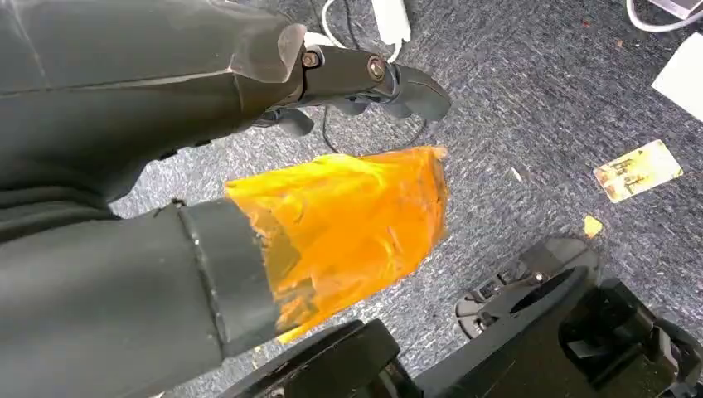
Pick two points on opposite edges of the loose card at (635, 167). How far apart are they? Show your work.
Real size ≈ 5.5 cm
Edges: (628, 153), (646, 189)
Apparent size = √((646 − 628)² + (189 − 153)²) = 40 px
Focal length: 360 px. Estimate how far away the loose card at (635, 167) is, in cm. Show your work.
Distance = focal length × real size / apparent size = 360 × 5.5 / 40 = 49.5 cm
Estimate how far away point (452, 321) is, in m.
0.639
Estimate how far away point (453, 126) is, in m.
0.627
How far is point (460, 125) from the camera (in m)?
0.619
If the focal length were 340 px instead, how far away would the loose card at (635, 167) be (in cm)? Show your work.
Distance = focal length × real size / apparent size = 340 × 5.5 / 40 = 46.8 cm
